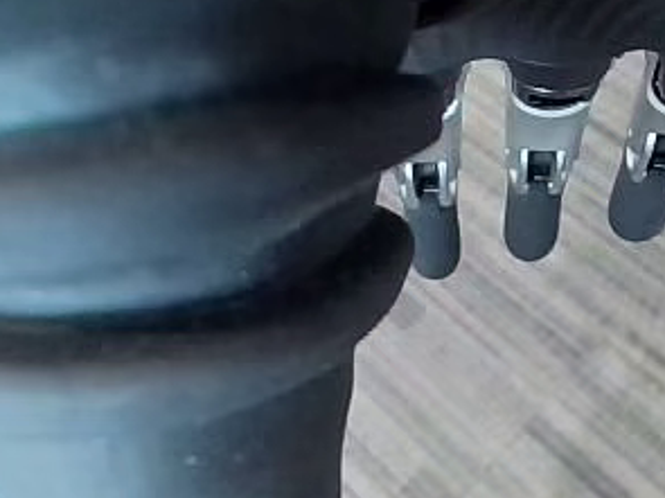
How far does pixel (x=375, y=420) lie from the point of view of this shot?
52.7 centimeters
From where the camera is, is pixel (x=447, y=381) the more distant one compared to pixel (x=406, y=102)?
yes
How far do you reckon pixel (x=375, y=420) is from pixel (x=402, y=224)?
47.3 centimeters
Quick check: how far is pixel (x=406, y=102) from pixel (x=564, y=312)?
45.8 centimeters
